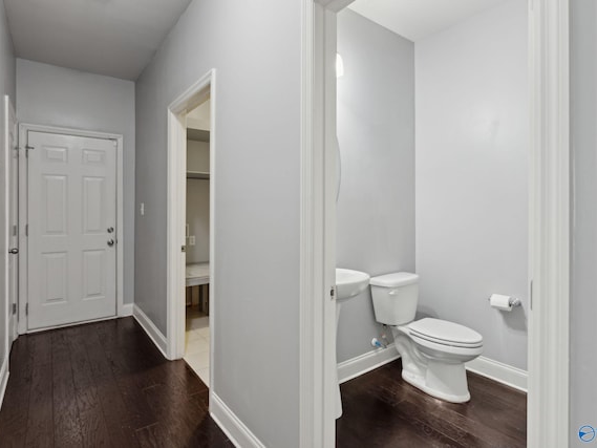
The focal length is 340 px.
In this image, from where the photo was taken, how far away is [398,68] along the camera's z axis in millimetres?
2811

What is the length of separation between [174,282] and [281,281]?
1640 millimetres

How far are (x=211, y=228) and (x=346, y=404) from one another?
1410 mm

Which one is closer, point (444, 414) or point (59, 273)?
point (444, 414)

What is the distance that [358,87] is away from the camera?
2.52m

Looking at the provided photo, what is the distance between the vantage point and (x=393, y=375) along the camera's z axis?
8.19 feet

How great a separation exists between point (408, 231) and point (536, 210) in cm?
227

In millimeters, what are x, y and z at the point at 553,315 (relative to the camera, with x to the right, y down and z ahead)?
(530, 190, 685)

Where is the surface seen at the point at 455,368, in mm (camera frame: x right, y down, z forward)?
(1024, 942, 2159)

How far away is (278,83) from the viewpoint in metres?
1.52

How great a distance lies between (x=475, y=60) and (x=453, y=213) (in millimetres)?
1178

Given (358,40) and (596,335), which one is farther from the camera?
(358,40)

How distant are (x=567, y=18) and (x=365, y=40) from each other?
2.14 meters

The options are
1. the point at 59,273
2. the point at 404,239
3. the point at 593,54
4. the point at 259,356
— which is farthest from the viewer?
the point at 59,273

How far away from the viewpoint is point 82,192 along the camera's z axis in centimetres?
371

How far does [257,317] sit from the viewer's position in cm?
168

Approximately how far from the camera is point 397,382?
2380 millimetres

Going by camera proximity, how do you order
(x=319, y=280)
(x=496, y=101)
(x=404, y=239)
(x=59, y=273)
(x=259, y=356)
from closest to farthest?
(x=319, y=280) → (x=259, y=356) → (x=496, y=101) → (x=404, y=239) → (x=59, y=273)

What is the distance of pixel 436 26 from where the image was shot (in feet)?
8.80

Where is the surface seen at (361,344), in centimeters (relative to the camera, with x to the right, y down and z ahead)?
(48, 92, 254)

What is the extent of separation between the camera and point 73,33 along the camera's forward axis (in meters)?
2.94

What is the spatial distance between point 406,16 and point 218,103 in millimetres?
1645

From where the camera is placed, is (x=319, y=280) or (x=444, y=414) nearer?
(x=319, y=280)
